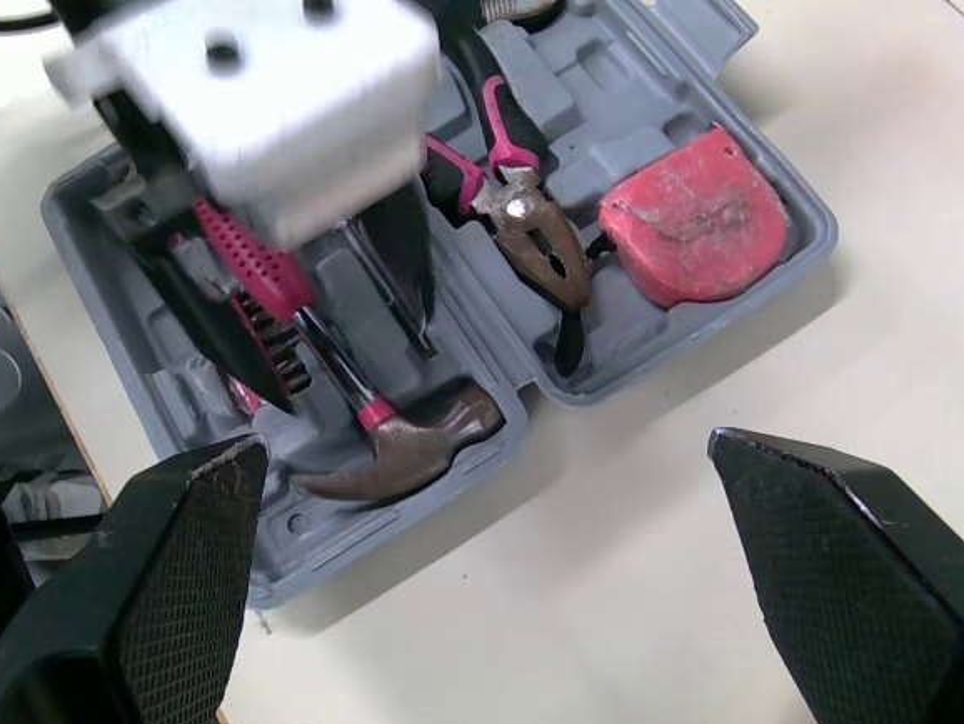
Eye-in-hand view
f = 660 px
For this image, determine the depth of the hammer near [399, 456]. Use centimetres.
approximately 22.7 centimetres
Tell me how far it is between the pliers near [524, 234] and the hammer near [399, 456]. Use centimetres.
approximately 9.4 centimetres
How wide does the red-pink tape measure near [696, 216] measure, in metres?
approximately 0.059 metres
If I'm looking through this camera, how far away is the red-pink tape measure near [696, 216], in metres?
approximately 0.233 metres
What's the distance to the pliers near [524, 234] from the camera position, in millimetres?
approximately 243 millimetres
